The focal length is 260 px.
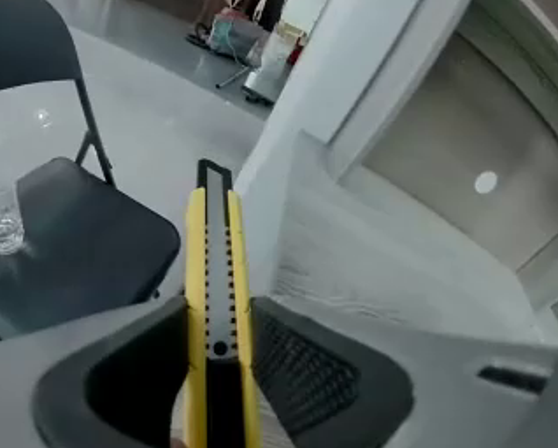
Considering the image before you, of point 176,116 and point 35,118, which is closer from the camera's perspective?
point 35,118

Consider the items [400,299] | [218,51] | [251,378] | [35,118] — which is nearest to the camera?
[251,378]

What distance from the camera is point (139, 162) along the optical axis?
122.3 cm

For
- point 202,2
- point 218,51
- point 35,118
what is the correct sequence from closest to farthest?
point 35,118 → point 218,51 → point 202,2

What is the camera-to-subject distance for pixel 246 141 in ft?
5.18

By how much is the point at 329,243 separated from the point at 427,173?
33.2 centimetres

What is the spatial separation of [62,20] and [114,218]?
427mm

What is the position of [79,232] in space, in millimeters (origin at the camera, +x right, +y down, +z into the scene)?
(-382, 32, 427)

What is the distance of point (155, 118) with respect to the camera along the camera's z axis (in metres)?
1.47

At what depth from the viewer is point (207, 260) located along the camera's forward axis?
123 mm

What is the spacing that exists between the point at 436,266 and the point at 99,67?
209.7 centimetres

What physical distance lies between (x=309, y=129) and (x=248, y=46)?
2205 millimetres

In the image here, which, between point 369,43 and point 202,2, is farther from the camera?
point 202,2

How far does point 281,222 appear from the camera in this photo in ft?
0.88

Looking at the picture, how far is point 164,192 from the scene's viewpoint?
1.20m

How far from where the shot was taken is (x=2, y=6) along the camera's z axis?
17.8 centimetres

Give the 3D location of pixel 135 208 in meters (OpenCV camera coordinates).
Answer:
(-0.318, -0.028, 0.537)

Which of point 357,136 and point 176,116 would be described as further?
point 176,116

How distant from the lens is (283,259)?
235 millimetres

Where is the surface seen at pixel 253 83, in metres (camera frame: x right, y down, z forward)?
(-0.159, -1.043, 1.791)

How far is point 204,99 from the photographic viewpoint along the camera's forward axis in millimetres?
1443

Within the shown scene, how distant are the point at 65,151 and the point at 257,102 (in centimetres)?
122.0

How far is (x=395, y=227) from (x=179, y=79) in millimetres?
1534
